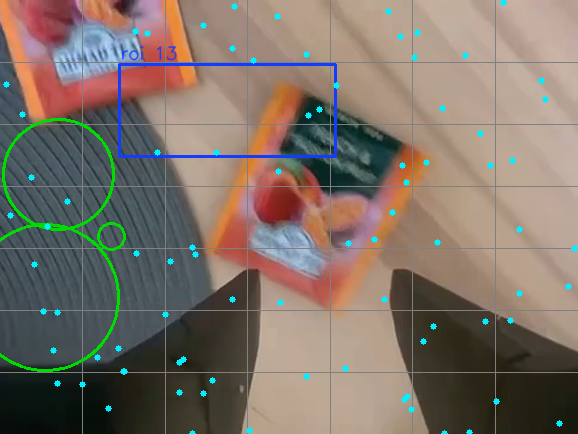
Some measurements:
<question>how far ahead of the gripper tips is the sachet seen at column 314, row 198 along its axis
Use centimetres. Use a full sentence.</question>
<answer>For the fingertips to be even with the sachet seen at column 314, row 198, the arm must advance 5.2 centimetres.</answer>
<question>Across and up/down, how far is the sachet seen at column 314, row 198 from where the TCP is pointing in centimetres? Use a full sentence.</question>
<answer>For the TCP to aim directly at the sachet seen at column 314, row 198, the required in-plane correction is 0.2 centimetres to the left and 0.9 centimetres up.</answer>
